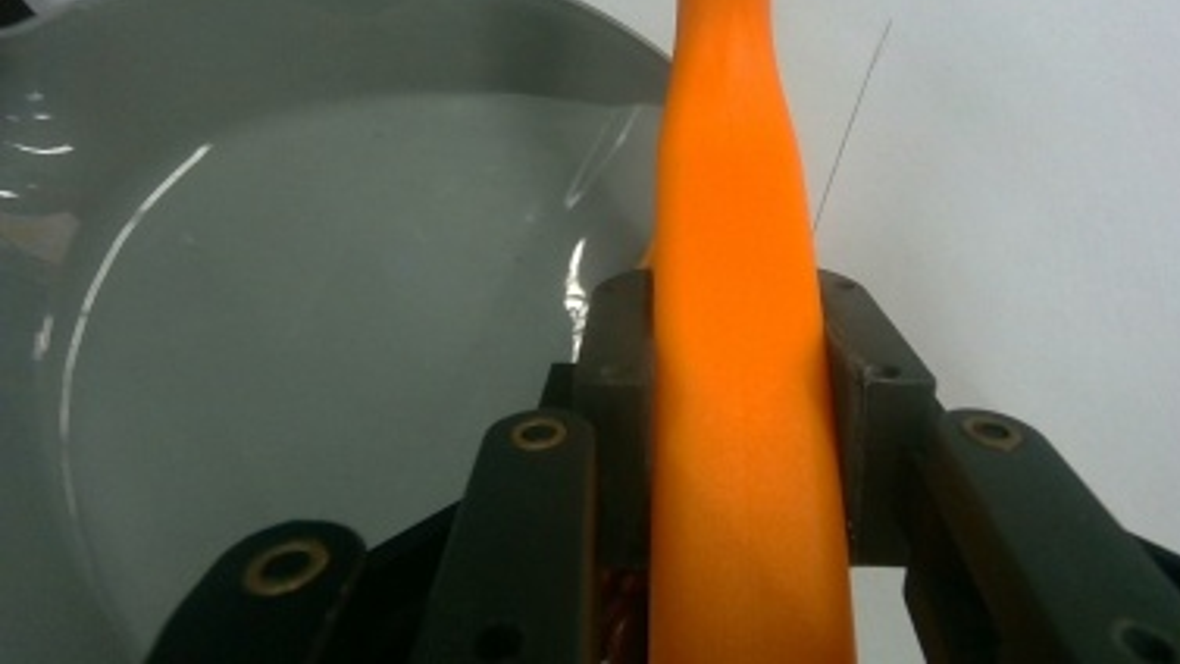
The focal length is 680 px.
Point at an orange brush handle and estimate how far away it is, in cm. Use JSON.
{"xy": [749, 543], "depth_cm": 7.4}
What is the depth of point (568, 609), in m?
0.049
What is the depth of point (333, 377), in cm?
15.3
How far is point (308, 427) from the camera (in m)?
0.148
